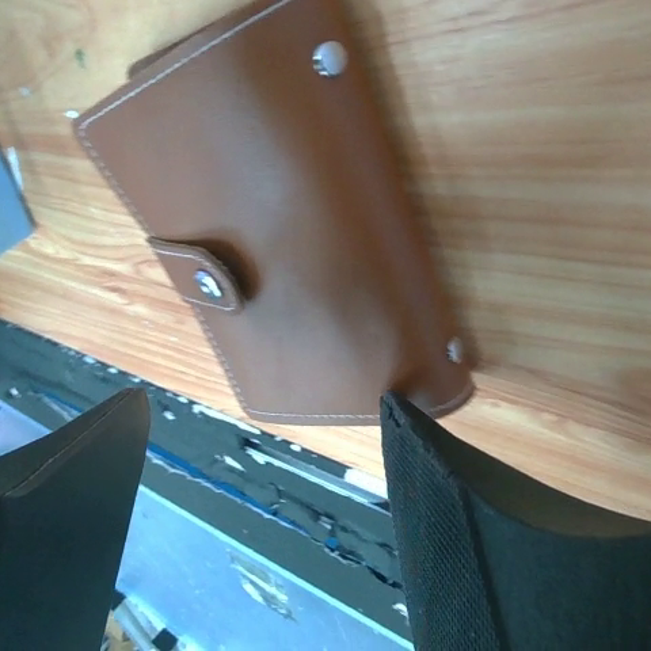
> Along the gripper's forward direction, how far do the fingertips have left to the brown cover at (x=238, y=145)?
3.1 cm
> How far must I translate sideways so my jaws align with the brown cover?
left by 0.4 cm
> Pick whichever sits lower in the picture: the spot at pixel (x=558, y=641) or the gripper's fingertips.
the spot at pixel (x=558, y=641)
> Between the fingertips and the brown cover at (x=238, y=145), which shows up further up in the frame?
the brown cover at (x=238, y=145)
